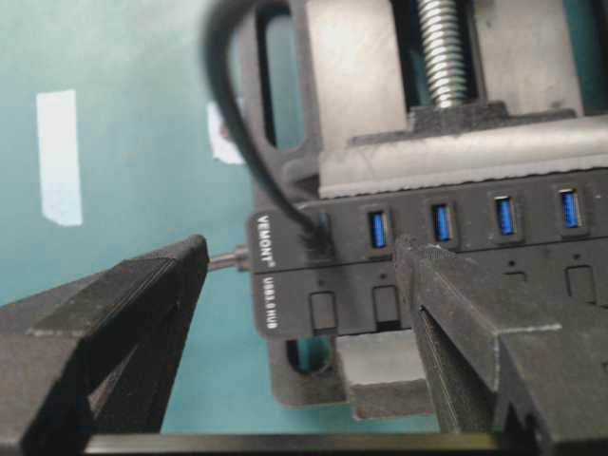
[INFO] the surface at (390, 69) distance from lens: 23.9cm
[INFO] Distance (the fixed hub at (351, 260), the surface at (236, 375)): 8.7cm
[INFO] the fixed hub at (351, 260) distance from viewpoint: 20.4cm
[INFO] distance from camera to the surface at (265, 384): 25.8cm
[INFO] farther of the surface at (138, 123) and the surface at (362, 127): the surface at (138, 123)
[INFO] range the surface at (138, 123) to the surface at (394, 80): 11.7cm
[INFO] lens-to-surface at (583, 76) distance: 26.2cm
